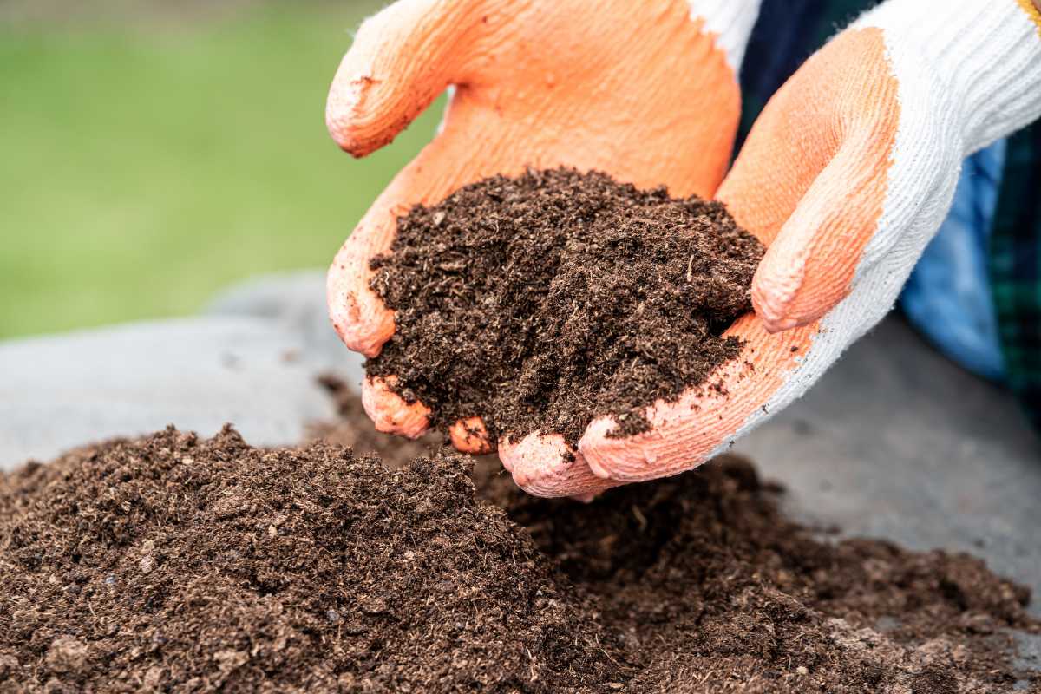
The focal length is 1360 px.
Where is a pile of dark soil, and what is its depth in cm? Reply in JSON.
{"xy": [560, 300], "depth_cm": 43.0}
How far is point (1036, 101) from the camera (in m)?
0.471
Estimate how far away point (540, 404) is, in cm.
43.5
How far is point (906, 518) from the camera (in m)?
0.579
